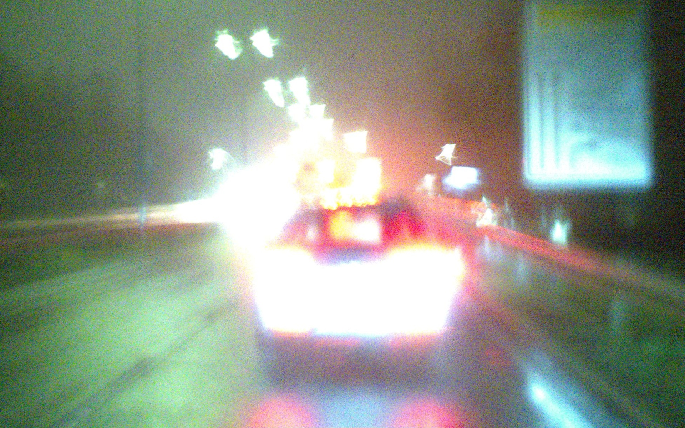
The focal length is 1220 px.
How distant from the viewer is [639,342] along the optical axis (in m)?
12.2

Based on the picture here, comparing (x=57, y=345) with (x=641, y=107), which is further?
(x=641, y=107)

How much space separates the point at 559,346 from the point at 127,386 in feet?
14.8

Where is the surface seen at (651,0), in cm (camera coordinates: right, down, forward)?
(538, -359, 2115)

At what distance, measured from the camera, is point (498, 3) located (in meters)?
21.3

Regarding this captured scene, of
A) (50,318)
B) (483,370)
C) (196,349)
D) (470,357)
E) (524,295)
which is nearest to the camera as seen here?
(470,357)

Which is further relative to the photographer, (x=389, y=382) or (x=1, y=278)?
(x=1, y=278)

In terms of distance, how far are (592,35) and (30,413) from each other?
14904 millimetres

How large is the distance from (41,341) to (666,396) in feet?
21.4

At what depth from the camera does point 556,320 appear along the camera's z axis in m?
14.2

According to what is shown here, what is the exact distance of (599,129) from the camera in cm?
2123

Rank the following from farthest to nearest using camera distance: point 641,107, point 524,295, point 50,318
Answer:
point 641,107 → point 524,295 → point 50,318

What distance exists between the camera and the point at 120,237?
31449 millimetres

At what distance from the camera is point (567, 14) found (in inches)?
835

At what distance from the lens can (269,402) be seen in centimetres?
921

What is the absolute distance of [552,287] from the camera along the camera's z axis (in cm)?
1853

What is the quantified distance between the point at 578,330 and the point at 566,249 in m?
3.12

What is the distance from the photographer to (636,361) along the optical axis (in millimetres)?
10865

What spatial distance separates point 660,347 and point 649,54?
10604 mm

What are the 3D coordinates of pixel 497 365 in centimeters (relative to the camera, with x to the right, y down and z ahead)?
(141, 139, 1096)

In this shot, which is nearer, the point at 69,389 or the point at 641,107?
the point at 69,389

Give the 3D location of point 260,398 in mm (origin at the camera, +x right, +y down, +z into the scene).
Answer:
(-604, 1430, 9329)

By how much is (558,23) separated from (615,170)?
2.73 metres
